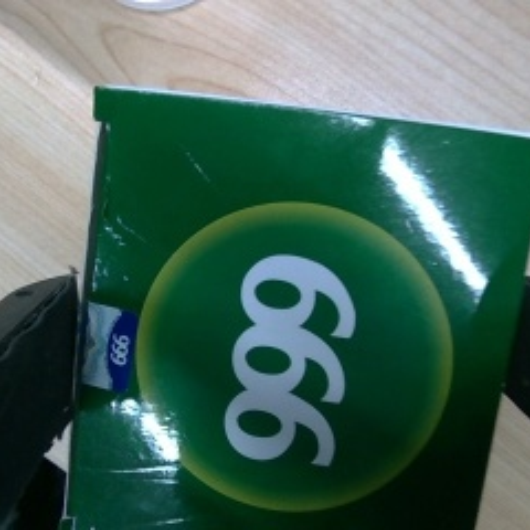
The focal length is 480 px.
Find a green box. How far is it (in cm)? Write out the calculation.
Pixel: (312, 235)
Edge pixels: (89, 307), (510, 337)
Size in the image = sqrt((510 - 89)**2 + (337 - 307)**2) = 422 px
Actual size ~ 6.6 cm
Depth = focal length * actual size / size in the image = 480 * 6.6 / 422 = 7.5 cm
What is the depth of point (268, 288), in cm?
8.4
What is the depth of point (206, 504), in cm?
8.9
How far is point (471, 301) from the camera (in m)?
0.074
